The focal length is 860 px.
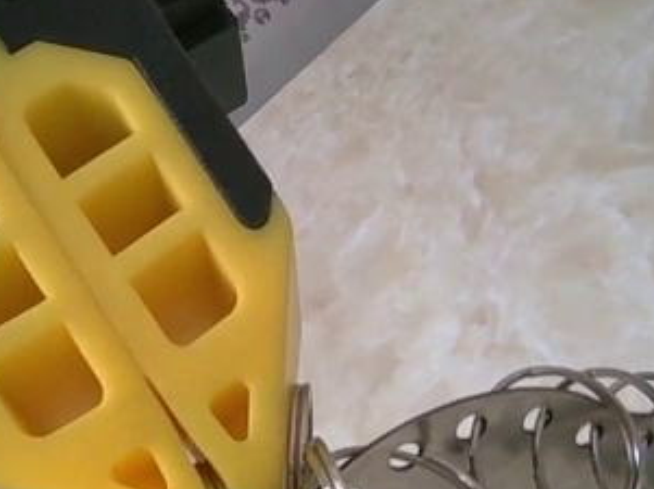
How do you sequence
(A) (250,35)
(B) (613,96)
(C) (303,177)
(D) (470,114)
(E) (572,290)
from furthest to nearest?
(A) (250,35) > (C) (303,177) > (D) (470,114) > (B) (613,96) > (E) (572,290)

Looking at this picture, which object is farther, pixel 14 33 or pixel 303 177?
pixel 303 177

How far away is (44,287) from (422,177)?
1.392 ft

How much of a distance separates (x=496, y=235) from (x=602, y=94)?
0.308ft

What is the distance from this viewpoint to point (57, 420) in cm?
9.7

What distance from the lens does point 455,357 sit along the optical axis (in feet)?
1.313

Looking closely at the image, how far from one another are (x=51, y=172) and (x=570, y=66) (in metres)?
0.432

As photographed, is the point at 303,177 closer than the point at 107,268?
No

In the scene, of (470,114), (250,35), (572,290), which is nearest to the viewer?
(572,290)

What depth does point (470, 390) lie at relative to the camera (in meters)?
0.382

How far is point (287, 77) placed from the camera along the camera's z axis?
76.2 cm

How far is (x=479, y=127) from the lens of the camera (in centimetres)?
50.2

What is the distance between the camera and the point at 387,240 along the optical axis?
490 millimetres

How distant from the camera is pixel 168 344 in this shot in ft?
0.315

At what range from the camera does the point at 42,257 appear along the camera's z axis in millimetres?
94

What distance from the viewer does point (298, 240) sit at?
21.60 inches

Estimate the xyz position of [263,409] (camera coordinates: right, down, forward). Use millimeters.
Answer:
(-7, 19, 97)

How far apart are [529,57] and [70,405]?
1.511 ft

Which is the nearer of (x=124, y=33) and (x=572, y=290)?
(x=124, y=33)

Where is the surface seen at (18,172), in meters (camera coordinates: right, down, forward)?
(-0.036, -0.008, 0.096)

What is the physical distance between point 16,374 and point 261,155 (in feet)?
1.884

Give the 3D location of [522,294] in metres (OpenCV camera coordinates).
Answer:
(0.088, 0.023, 0.399)

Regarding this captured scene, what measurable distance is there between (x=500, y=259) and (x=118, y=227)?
33.9cm
